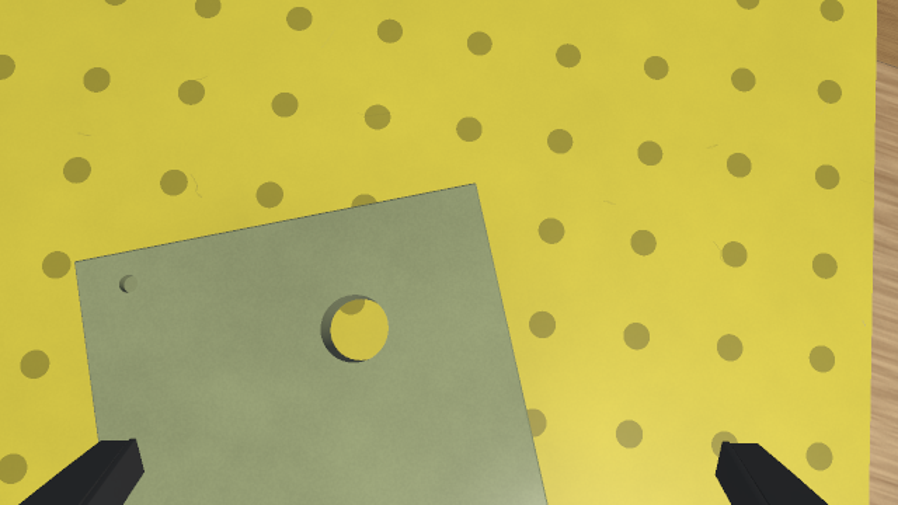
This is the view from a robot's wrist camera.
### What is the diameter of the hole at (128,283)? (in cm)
0.5

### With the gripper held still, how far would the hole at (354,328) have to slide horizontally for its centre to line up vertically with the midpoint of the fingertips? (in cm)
3.3

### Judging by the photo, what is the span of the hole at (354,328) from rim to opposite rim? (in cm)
2.0

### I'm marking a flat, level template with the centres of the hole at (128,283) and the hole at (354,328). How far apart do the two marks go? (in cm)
6.8

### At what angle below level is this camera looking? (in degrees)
81

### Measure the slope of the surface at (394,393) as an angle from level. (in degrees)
0

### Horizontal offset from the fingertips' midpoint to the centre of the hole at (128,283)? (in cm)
9.6

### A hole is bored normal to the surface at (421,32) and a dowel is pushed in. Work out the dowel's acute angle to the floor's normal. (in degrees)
0

